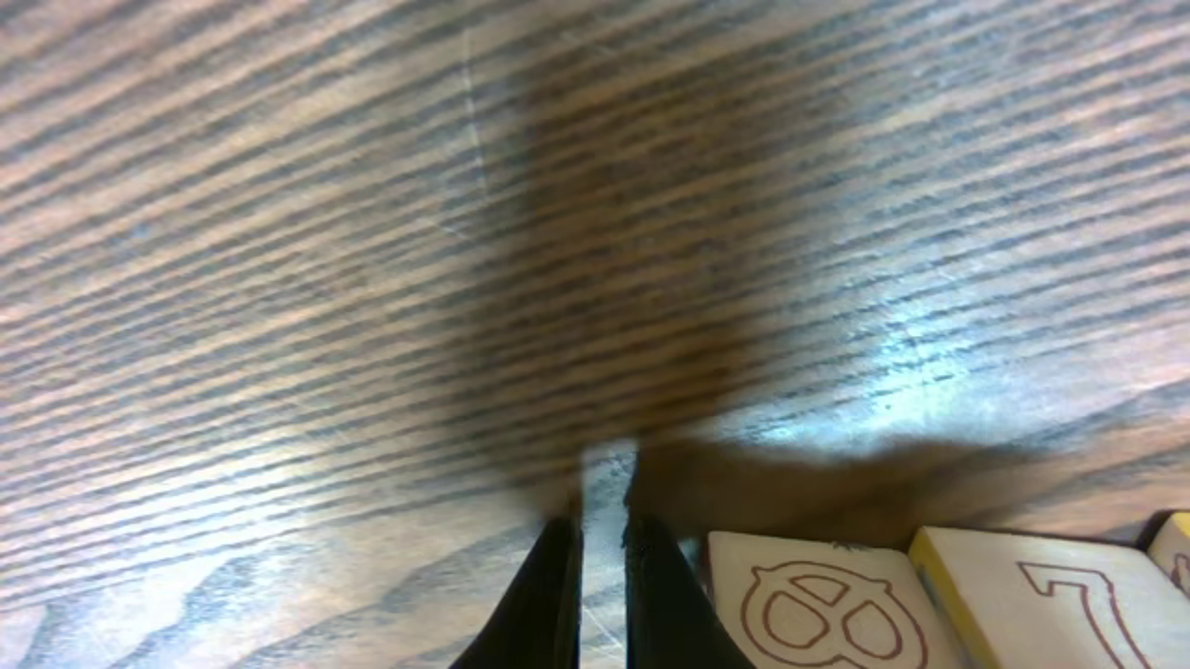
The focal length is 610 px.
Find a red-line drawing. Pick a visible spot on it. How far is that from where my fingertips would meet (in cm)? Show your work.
Where the fingertips would meet: at (590, 548), depth ≈ 9.5 cm
Red-line drawing: at (824, 588), depth ≈ 8.2 cm
Forward = object depth - fingertip depth = 8.2 - 9.5 = -1.3 cm
Right of the fingertips ≈ 3.2 cm
Down from the fingertips ≈ 0.1 cm
Straight-line distance = sqrt(forward^2 + right^2 + down^2) = sqrt((-1.3)^2 + 3.2^2 + 0.1^2) = 3.5 cm
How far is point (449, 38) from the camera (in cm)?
6.7
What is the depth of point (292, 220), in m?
0.08
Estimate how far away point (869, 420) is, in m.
0.08
